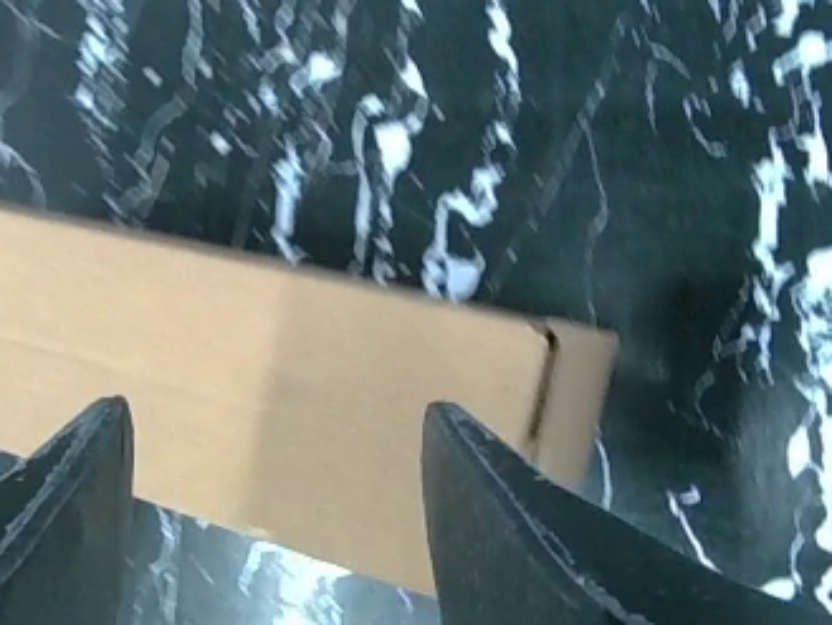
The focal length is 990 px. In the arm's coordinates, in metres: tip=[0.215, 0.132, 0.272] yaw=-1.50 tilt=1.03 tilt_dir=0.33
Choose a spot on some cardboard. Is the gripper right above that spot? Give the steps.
Cardboard: at (279, 383)
Spot straight below the gripper: (395, 413)
Gap right in the image ≈ -0.027 m
Gap up in the image ≈ 0.007 m
Image right, in the arm's axes = (cos(yaw), sin(yaw)) = (cos(-1.50), sin(-1.50)) = (0.071, -0.997)
Image up, in the arm's axes = (-sin(yaw), cos(yaw)) = (0.997, 0.071)
Move = gap right · image right + gap up · image up = -0.027 · (0.071, -0.997) + 0.007 · (0.997, 0.071) = (0.005, 0.027) m
Goal = tip + move = (0.215, 0.132) + (0.005, 0.027) = (0.220, 0.159) m
Distance to move = √(0.005² + 0.027²) = 0.027 m
Lined up (within 0.02 m)? 0.027 ≥ 0.02, so no
